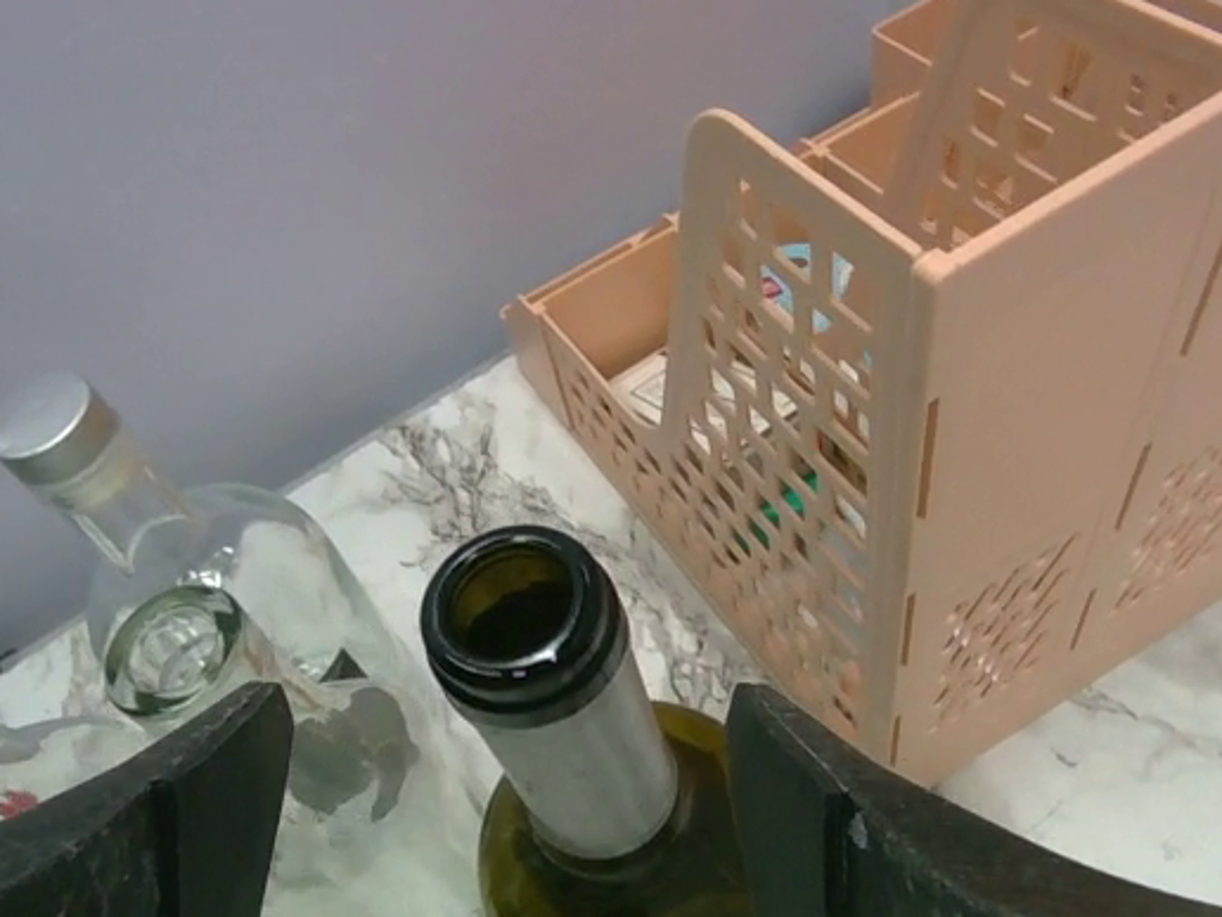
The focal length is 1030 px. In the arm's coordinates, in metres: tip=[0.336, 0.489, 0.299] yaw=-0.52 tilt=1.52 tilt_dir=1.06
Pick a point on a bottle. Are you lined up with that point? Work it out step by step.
Bottle: pixel (614, 894)
Going straight down, the gripper lands at: (512, 705)
Offset right in the picture: about 0.003 m
Offset up in the picture: about -0.005 m
Picture right, in the arm's axes = (cos(yaw), sin(yaw)) = (cos(-0.52), sin(-0.52)) = (0.868, -0.497)
Picture up, in the arm's axes = (-sin(yaw), cos(yaw)) = (0.497, 0.868)
Move = offset right * picture right + offset up * picture up = 0.003 * (0.868, -0.497) + (-0.005) * (0.497, 0.868) = (0.000, -0.006) m
Goal = tip + move = (0.336, 0.489) + (0.000, -0.006) = (0.336, 0.483) m
Length of the move = sqrt(0.000^2 + (-0.006)^2) = 0.006 m
Lined up (within 0.02 m)? 0.006 < 0.02, so yes
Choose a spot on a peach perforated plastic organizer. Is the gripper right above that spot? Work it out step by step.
Peach perforated plastic organizer: pixel (1026, 344)
Going straight down, the gripper lands at: (512, 705)
Offset right in the picture: about 0.099 m
Offset up in the picture: about 0.090 m
Picture right, in the arm's axes = (cos(yaw), sin(yaw)) = (cos(-0.52), sin(-0.52)) = (0.868, -0.497)
Picture up, in the arm's axes = (-sin(yaw), cos(yaw)) = (0.497, 0.868)
Move = offset right * picture right + offset up * picture up = 0.099 * (0.868, -0.497) + 0.090 * (0.497, 0.868) = (0.131, 0.029) m
Goal = tip + move = (0.336, 0.489) + (0.131, 0.029) = (0.467, 0.518) m
Length of the move = sqrt(0.131^2 + 0.029^2) = 0.134 m
Lined up (within 0.02 m)? 0.134 >= 0.02, so no
